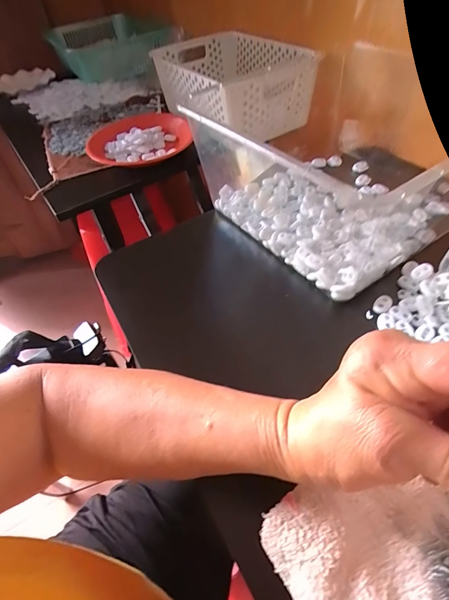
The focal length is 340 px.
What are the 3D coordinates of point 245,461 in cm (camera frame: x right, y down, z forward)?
(1.3, 9.9, 20.6)

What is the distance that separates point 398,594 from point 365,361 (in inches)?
5.81

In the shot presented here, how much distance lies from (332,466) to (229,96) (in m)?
0.540

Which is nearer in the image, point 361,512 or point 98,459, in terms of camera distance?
point 361,512

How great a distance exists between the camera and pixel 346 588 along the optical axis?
19.4cm

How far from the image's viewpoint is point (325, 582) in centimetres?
19.4

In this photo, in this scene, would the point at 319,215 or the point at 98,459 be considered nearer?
the point at 98,459

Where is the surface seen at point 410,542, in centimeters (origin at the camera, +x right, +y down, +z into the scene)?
(11.5, 15.0, 20.8)

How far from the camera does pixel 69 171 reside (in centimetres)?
61.6

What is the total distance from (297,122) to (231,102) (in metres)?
0.164

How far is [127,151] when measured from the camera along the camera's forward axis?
1.997 ft

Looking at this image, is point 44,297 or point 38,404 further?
point 44,297

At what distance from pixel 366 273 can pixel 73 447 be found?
313 millimetres

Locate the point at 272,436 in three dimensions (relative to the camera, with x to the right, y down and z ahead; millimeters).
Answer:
(28, 80, 198)

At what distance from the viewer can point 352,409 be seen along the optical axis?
160mm

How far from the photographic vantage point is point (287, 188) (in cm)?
50.1

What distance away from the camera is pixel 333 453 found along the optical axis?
16.8 cm

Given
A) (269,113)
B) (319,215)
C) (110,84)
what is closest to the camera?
(319,215)

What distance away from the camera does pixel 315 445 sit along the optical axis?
177 mm

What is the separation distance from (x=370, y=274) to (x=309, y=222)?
11.3 cm

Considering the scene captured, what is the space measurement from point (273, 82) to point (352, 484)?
1.897 feet

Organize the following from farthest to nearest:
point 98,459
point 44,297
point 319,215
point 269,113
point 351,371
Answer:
point 44,297 → point 269,113 → point 319,215 → point 98,459 → point 351,371

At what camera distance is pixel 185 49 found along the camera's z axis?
74.7cm
